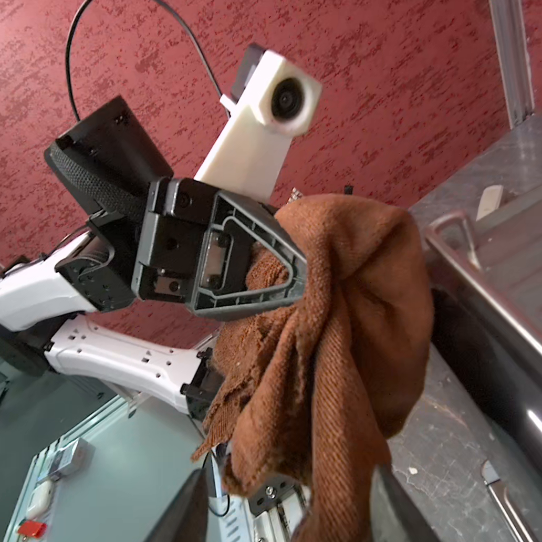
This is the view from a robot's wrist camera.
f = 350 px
End effector frame, image vertical: up or down toward the brown cloth near (323, 363)? Use a full sentence.
Answer:
The gripper, to aim squarely at the brown cloth near (323, 363), must move in the image up.
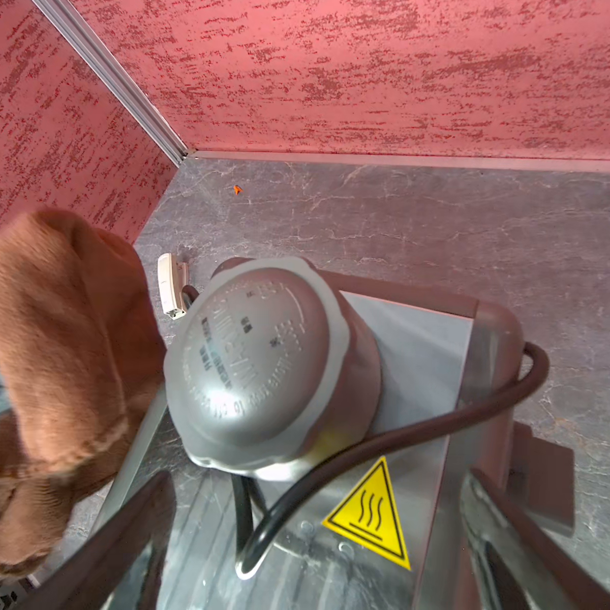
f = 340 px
End effector frame, image vertical: up or down toward the yellow warning sticker near (364, 517)? Use a full sentence.
Answer:
The gripper, to aim squarely at the yellow warning sticker near (364, 517), must move in the image down.
